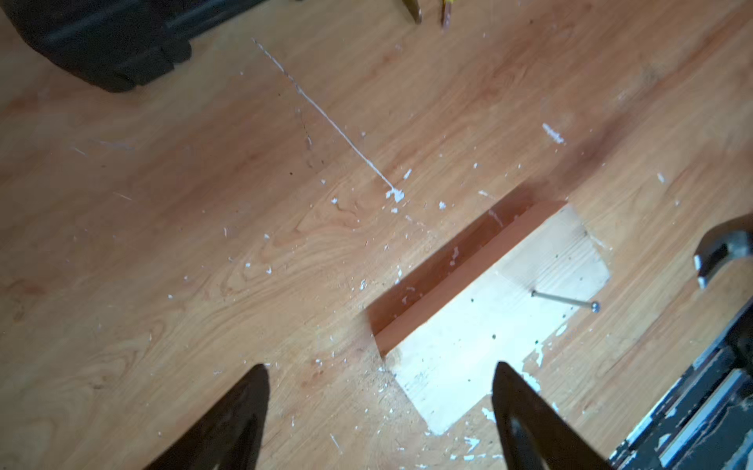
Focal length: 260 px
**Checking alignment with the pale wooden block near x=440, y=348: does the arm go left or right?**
right

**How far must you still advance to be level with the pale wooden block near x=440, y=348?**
about 84 mm

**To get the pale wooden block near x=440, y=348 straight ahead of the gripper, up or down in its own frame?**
down

